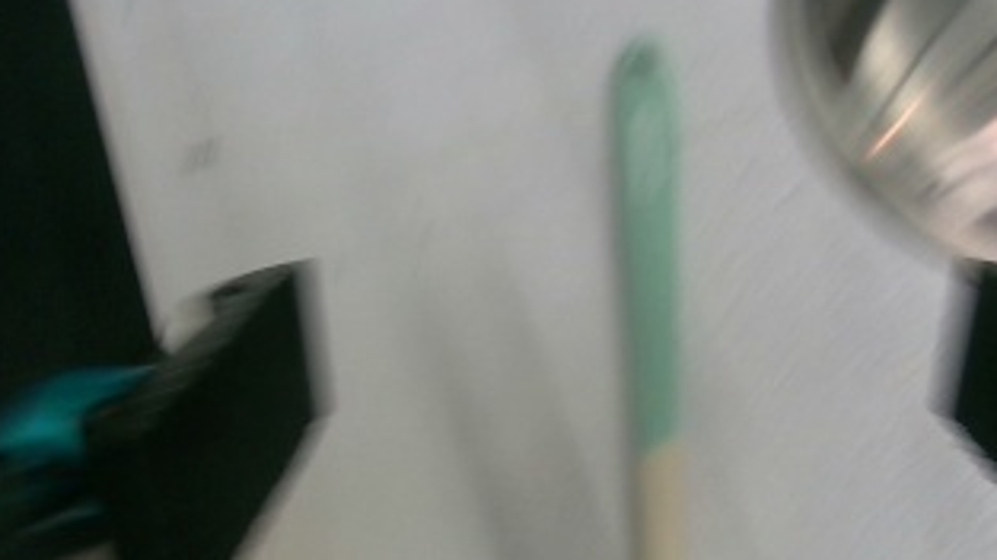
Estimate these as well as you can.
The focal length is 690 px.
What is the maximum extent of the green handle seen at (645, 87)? I'd put the green handle seen at (645, 87) at 4.4 in.
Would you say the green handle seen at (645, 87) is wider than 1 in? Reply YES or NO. NO
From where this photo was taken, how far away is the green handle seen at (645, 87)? It's about 7.4 in away.
